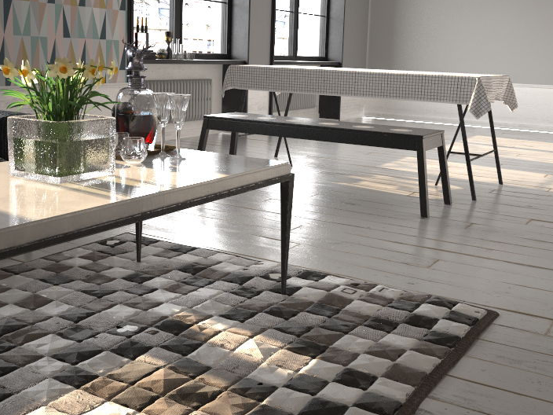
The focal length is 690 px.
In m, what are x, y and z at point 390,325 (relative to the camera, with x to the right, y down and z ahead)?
(0.37, 0.38, 2.29)

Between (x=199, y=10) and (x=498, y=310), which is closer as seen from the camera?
(x=498, y=310)

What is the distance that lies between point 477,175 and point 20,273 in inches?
146

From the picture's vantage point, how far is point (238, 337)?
2150 mm

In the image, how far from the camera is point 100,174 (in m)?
2.04

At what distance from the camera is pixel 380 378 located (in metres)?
1.93

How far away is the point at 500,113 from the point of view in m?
9.16

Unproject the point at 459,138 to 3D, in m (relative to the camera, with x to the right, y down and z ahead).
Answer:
(2.06, -0.77, 7.78)

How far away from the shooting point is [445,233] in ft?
11.7

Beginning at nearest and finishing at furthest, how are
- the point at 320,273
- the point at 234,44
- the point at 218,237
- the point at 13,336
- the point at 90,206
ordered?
1. the point at 90,206
2. the point at 13,336
3. the point at 320,273
4. the point at 218,237
5. the point at 234,44

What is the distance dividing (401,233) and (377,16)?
6927 mm

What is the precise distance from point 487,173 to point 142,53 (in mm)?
3698

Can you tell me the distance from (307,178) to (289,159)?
1.68ft

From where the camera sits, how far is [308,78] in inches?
190

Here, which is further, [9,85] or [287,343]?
[9,85]

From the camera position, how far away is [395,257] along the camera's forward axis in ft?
10.3

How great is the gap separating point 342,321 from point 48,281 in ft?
3.64

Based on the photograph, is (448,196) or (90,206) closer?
(90,206)

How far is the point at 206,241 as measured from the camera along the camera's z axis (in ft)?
10.8

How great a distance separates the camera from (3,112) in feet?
10.00

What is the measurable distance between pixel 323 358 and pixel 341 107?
303 inches

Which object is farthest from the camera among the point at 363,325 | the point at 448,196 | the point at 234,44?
the point at 234,44

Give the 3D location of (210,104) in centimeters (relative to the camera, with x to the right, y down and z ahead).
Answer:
(-69, -108, 722)
